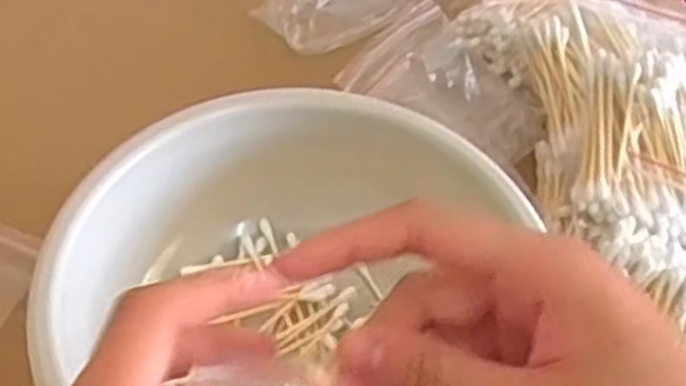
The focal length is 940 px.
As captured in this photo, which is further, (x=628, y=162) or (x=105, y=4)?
(x=105, y=4)

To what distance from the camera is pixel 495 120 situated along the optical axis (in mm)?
456

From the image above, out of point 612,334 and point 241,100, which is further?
point 241,100

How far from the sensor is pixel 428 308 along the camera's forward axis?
0.845 feet

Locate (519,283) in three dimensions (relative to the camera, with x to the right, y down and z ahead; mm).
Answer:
(44, 23, 236)

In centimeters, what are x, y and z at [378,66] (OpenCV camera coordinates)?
(1.7, -6.3, 46.6)

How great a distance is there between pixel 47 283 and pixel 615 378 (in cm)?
21.3

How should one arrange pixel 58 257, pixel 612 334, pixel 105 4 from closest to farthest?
pixel 612 334
pixel 58 257
pixel 105 4

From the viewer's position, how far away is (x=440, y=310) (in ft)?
0.846

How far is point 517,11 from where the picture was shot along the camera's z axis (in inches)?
19.46

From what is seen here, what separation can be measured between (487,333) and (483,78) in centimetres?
25.1

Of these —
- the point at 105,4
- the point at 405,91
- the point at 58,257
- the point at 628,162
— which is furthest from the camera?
the point at 105,4

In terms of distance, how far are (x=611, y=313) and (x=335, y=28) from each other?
302 mm

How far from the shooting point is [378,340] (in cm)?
24.6

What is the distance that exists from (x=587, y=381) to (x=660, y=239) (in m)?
0.190

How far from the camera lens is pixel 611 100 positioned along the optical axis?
0.414m

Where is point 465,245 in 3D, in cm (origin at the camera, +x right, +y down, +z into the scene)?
(3.1, 1.3, 23.9)

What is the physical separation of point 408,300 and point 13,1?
0.351 meters

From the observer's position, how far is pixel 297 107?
38.1cm

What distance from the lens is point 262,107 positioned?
378mm

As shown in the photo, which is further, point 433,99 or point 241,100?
point 433,99

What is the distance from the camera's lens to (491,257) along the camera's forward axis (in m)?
0.238

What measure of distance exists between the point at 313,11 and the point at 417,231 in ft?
0.913
